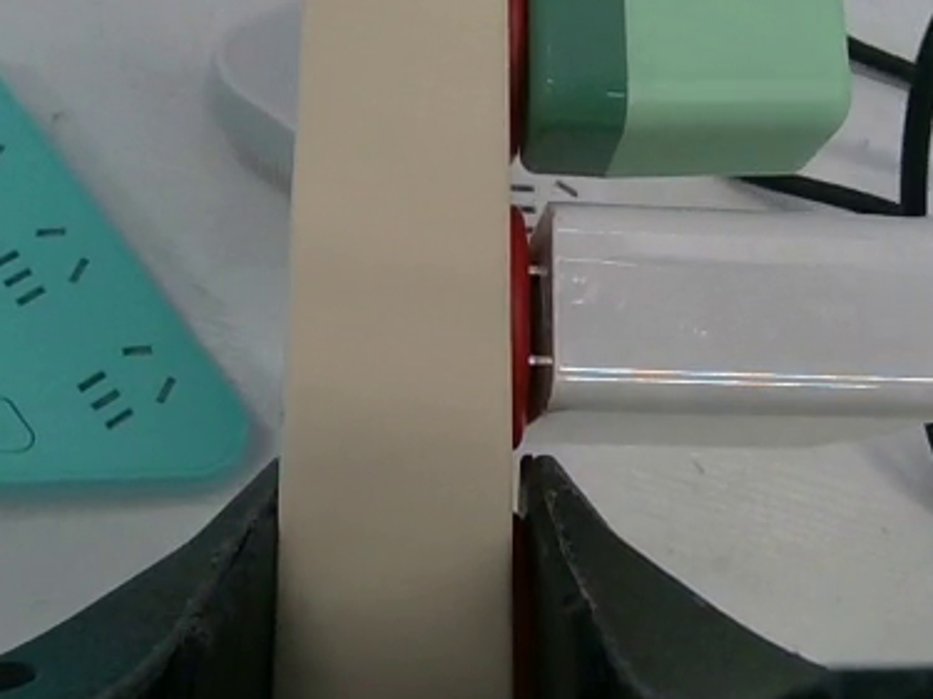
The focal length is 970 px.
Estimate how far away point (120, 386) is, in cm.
25.8
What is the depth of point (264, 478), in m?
0.13
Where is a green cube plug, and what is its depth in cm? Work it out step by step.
Location: (687, 6)
Edges: (531, 23), (844, 23)
Apparent size = 844 - 531 = 313 px
Real size ≈ 4.3 cm
Distance = focal length * real size / apparent size = 970 * 4.3 / 313 = 13.3 cm
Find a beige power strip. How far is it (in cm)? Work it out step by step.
Location: (394, 670)
Edges: (293, 302), (507, 304)
Apparent size = sqrt((507 - 293)^2 + (304 - 302)^2) = 214 px
Real size ≈ 2.6 cm
Distance = focal length * real size / apparent size = 970 * 2.6 / 214 = 11.8 cm
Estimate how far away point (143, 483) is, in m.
0.26
